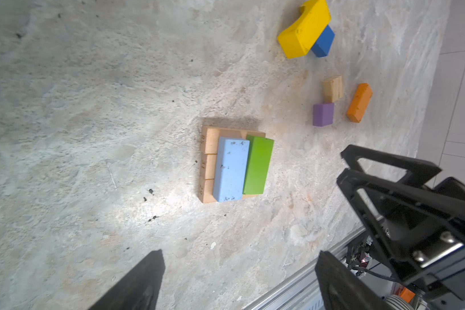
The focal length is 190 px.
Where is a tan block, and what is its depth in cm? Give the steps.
Position in the image: (208, 167)
Edge pixels: (206, 179), (209, 154)
Span in pixels = √((209 − 206)² + (179 − 154)²) = 25 px
Physical span ≈ 2.5 cm
Distance from the camera = focal length × physical span / span in pixels = 190 × 2.5 / 25 = 19.0 cm
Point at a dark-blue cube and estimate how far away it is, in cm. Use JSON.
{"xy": [321, 47], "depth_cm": 24.7}
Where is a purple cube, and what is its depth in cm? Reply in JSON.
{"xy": [323, 110], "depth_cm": 27.5}
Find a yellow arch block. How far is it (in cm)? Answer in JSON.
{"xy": [296, 39], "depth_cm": 20.5}
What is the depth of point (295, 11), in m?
0.229
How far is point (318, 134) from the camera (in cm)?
30.4
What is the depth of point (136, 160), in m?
0.169
